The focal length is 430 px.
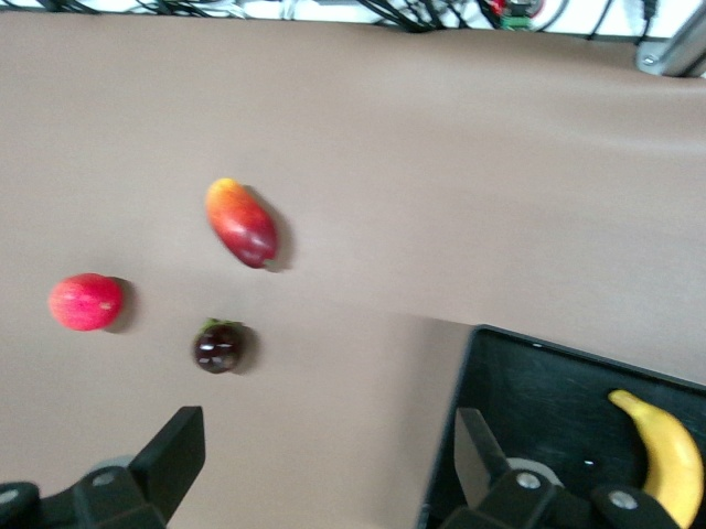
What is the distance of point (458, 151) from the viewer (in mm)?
493

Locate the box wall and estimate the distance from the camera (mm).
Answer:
(552, 386), 457 mm

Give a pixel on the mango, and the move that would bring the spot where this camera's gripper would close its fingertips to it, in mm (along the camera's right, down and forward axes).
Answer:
(241,220), offset (-122, -118, 326)

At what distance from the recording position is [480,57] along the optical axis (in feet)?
1.615

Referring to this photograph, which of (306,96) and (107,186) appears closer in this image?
(306,96)

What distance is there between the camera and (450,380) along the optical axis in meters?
0.483

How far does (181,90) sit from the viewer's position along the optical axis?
1.906 ft

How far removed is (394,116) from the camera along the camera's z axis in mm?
512

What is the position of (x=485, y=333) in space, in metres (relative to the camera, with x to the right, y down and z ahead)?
(0.144, 0.071, 0.475)

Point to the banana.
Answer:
(667, 452)

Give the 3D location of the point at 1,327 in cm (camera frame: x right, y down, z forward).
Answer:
(-52.9, 8.7, 63.2)

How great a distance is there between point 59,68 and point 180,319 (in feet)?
1.394

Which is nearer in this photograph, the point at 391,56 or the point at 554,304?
the point at 554,304

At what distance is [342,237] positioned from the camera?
1.703 ft

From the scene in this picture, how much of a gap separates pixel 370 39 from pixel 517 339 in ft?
1.310

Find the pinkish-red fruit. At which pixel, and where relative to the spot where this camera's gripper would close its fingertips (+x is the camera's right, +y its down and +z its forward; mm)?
(84, 303), offset (-327, -20, 362)

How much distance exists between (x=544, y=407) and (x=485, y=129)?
315mm

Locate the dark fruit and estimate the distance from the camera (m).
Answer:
[218, 345], 0.496 m

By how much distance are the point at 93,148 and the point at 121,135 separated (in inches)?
2.00

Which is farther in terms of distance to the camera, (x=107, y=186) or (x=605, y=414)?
(x=107, y=186)

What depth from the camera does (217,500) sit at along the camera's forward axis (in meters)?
0.542

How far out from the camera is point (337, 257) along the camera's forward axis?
0.520m
